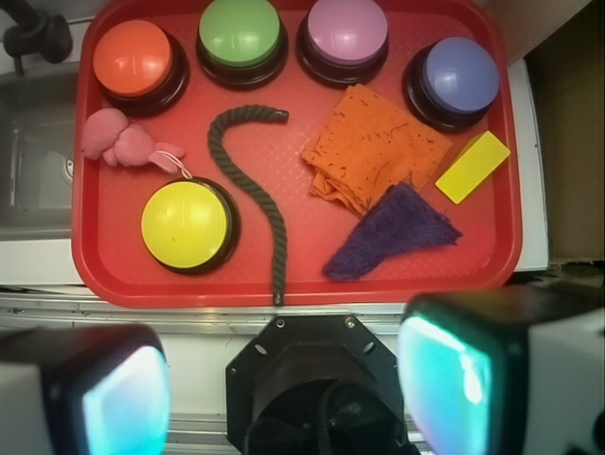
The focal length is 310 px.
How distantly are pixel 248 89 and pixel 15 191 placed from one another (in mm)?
258

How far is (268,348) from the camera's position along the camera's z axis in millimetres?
267

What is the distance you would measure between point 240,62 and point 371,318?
0.833 ft

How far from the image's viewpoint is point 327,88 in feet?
0.97

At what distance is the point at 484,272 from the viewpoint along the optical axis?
0.28 m

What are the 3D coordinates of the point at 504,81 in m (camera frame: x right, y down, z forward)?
(0.213, -0.149, 0.289)

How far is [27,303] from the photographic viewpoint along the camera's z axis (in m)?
0.29

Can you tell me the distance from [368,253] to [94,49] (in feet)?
1.05

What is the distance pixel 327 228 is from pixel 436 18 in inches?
9.67

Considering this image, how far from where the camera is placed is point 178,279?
288 mm

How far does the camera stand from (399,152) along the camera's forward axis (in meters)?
0.28

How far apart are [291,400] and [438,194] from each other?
222 mm

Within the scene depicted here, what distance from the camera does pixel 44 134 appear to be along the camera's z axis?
0.975ft

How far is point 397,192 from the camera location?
267 millimetres

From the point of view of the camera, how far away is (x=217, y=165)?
0.950ft

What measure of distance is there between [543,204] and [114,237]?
0.43m

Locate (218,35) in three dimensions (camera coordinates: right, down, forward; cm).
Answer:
(-6.0, -17.0, 26.2)

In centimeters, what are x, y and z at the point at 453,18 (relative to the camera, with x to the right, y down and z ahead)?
(17.1, -22.1, 30.2)
